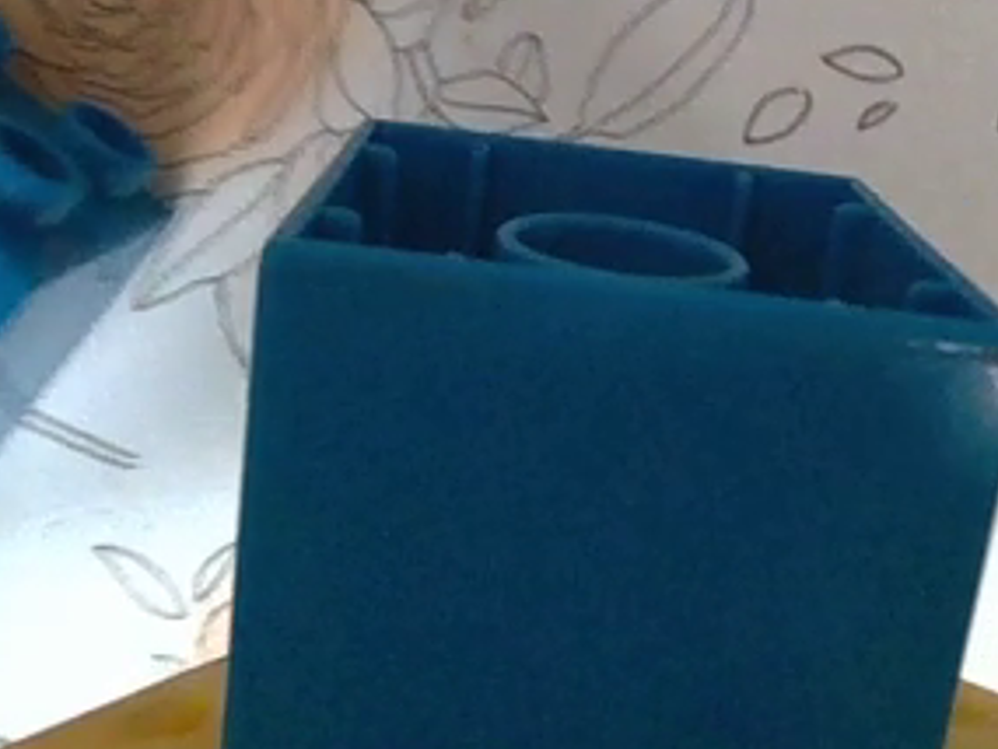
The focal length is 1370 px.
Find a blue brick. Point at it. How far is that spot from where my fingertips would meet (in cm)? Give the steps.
Where the fingertips would meet: pixel (542, 725), depth ≈ 9.3 cm
Blue brick: pixel (628, 460), depth ≈ 6.0 cm
Forward = object depth - fingertip depth = 6.0 - 9.3 = -3.3 cm
Right of the fingertips ≈ 0.3 cm
Down from the fingertips ≈ -2.4 cm
Distance = √(forward² + right² + down²) = √((-3.3)² + 0.3² + (-2.4)²) = 4.1 cm
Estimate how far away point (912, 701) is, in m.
0.062
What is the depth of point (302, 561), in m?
0.061
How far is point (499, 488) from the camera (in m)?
0.060
